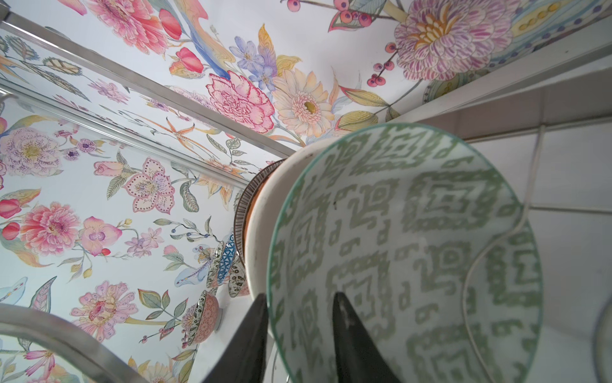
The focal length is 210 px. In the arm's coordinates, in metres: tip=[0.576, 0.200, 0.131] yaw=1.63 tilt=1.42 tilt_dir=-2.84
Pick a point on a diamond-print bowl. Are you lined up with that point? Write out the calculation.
Diamond-print bowl: at (414, 248)
Going straight down, the gripper lands at: (385, 325)
Error right in the image ≈ 0.028 m
Error up in the image ≈ 0.032 m
Image right, in the arm's axes = (cos(yaw), sin(yaw)) = (cos(1.63), sin(1.63)) = (-0.059, 0.998)
Image up, in the arm's axes = (-sin(yaw), cos(yaw)) = (-0.998, -0.059)
Move = error right * image right + error up * image up = 0.028 * (-0.059, 0.998) + 0.032 * (-0.998, -0.059) = (-0.034, 0.026) m
Goal = tip + move = (0.576, 0.200) + (-0.034, 0.026) = (0.542, 0.226) m
Length of the move = sqrt((-0.034)^2 + 0.026^2) = 0.043 m
Lined up (within 0.02 m)? 0.043 >= 0.02, so no
